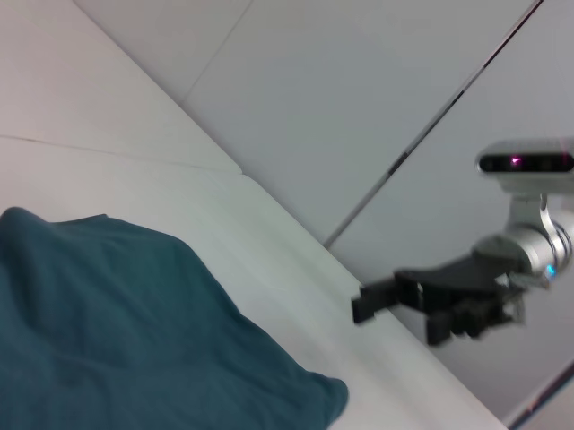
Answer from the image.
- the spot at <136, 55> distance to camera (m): 1.022
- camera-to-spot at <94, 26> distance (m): 1.045
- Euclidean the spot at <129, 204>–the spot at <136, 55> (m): 0.569
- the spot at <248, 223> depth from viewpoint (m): 0.733
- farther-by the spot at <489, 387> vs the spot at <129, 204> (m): 0.253
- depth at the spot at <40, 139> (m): 0.535
